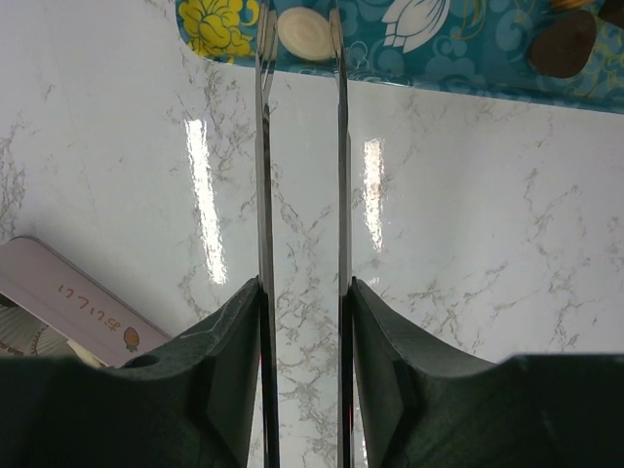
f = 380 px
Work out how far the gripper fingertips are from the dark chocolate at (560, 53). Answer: 197 millimetres.
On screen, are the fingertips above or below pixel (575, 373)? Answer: Above.
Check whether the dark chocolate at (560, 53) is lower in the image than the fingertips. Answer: No.
